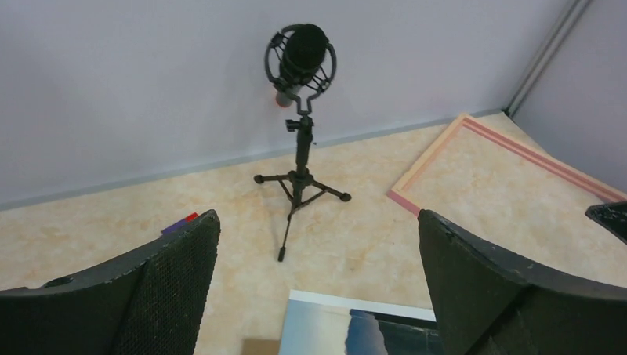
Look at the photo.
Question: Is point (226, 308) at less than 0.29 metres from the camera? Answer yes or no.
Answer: No.

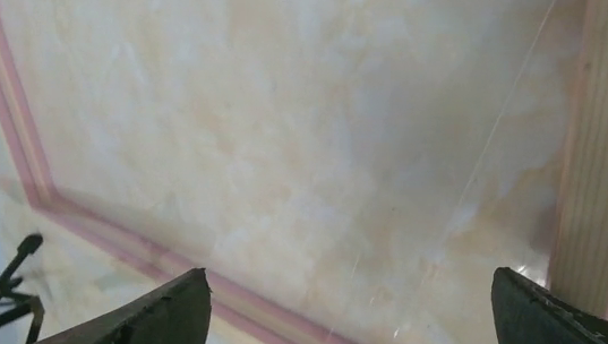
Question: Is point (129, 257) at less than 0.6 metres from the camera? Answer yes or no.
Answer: Yes.

